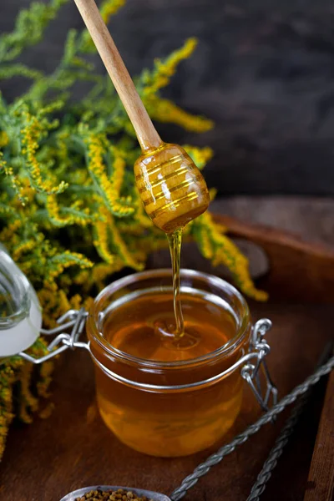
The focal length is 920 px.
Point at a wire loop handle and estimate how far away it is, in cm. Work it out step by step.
Location: (63, 336)
Edges: (32, 362), (87, 314)
Span in the image = √((87 - 32)² + (362 - 314)²) = 73 px
Physical span ≈ 4.0 cm
Depth = focal length · physical span / span in the image = 920 · 4.0 / 73 = 50.4 cm
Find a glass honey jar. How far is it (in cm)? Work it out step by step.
Location: (163, 365)
Edges: (5, 317), (275, 390)
Span in the image = √((275 - 5)² + (390 - 317)²) = 280 px
Physical span ≈ 14.8 cm
Depth = focal length · physical span / span in the image = 920 · 14.8 / 280 = 48.6 cm
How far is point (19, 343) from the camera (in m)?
0.484
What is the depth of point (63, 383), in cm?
54.5
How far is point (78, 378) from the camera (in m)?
0.549
